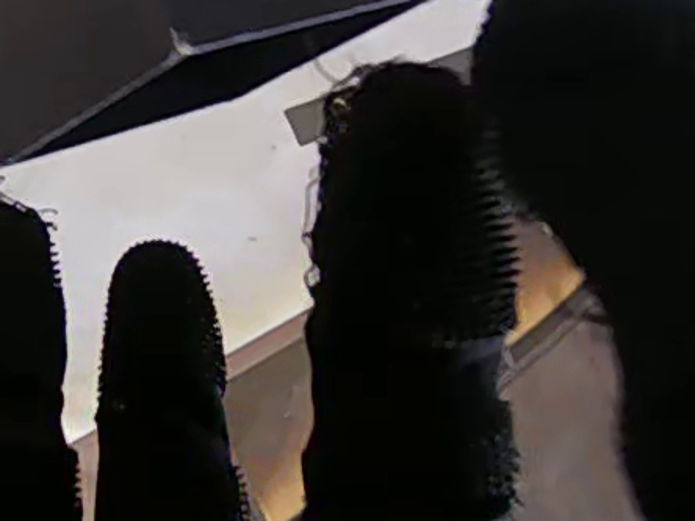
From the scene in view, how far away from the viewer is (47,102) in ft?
0.998

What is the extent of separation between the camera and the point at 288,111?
29.91 inches

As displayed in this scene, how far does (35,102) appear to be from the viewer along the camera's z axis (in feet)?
1.021

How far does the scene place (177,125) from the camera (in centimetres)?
67.7

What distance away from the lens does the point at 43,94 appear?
12.00 inches

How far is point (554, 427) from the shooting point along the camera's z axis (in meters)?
0.827

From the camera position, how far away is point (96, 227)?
59.6 centimetres

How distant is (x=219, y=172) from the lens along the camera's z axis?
0.687 m

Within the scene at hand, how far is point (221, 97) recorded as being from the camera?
16.94 inches
